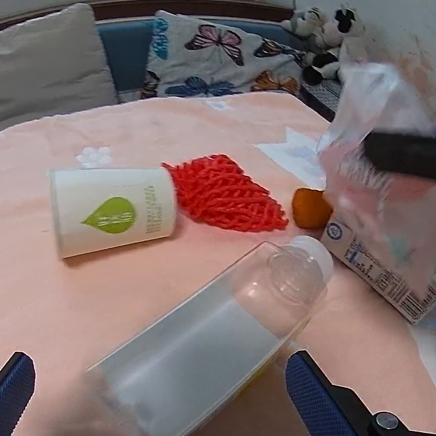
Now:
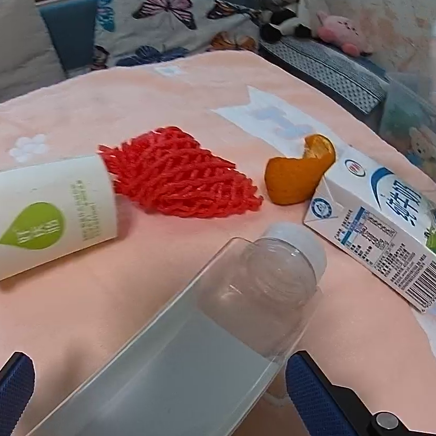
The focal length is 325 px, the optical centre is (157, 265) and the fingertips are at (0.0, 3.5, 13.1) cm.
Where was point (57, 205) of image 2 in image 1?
[132, 201]
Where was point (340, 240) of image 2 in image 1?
[347, 258]
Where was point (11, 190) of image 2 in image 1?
[97, 184]
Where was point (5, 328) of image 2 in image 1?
[70, 296]
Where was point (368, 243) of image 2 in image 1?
[370, 261]
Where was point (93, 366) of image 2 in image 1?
[140, 328]
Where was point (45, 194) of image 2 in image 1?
[123, 191]
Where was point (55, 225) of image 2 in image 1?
[128, 216]
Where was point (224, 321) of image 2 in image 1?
[249, 307]
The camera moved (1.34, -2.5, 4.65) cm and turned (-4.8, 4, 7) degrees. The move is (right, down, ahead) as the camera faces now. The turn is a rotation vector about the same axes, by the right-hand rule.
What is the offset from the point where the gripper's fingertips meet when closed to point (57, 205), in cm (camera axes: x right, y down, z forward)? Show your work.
Match in image 1: (132, 201)
Lens distortion: too large to triangulate
Depth ≈ 15.4 cm
Right of the camera ≈ -4.9 cm
Down from the camera ≈ -3.0 cm
From the fingertips = (right, down, depth) - fingertips = (-4.9, -3.0, 15.4) - (0.0, 3.5, 13.1) = (-4.9, -6.5, 2.3) cm
Between the fingers? no
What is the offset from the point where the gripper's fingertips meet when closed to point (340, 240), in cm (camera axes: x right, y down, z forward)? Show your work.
Match in image 1: (347, 258)
Lens distortion: large, but it mostly cancels out here
With the camera's turn undone = (347, 258) rotated by (4.8, -4, -7) degrees = (315, 210)
Disparity in y = 210 - 240 = -30 px
Pixels from centre = 210 - 265 = -55 px
Depth = (focal length · move down - pixels from centre · move ahead) / disparity = (325 · (-2.5) - (-55) · 4.65) / (-30) = (-812.5 - (-255.75)) / (-30) = -556.75 / (-30) = 18.6 cm
Right of the camera ≈ 11.9 cm
Down from the camera ≈ -1.6 cm
From the fingertips = (right, down, depth) - fingertips = (11.9, -1.6, 18.6) - (0.0, 3.5, 13.1) = (11.9, -5.1, 5.5) cm
Between the fingers? no
